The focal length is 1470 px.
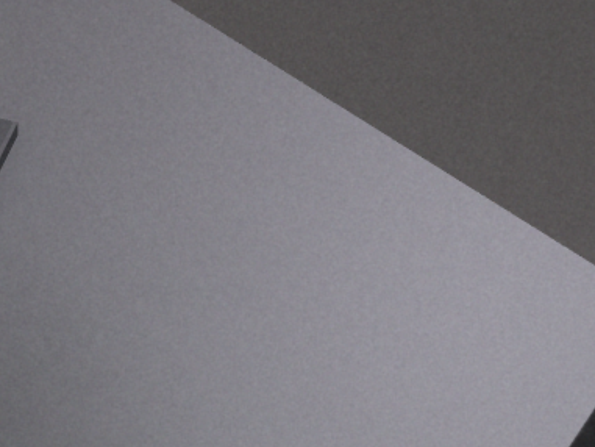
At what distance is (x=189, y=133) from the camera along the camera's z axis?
38.55 inches

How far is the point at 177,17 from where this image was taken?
105.7cm

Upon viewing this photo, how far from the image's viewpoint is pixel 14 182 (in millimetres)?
933

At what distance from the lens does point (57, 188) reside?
0.933 m

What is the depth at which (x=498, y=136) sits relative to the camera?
2.279 meters

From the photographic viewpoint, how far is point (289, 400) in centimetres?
84.3

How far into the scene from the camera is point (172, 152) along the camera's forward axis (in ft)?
3.169
